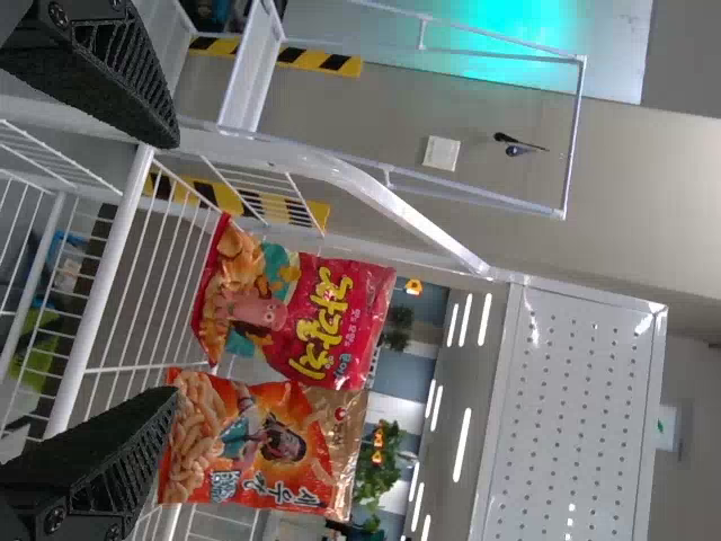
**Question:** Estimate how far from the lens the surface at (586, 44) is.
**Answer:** Approx. 1.72 m.

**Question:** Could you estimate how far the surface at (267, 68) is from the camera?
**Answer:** Approx. 1.61 m.

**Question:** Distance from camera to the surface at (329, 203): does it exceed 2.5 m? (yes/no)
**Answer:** No.

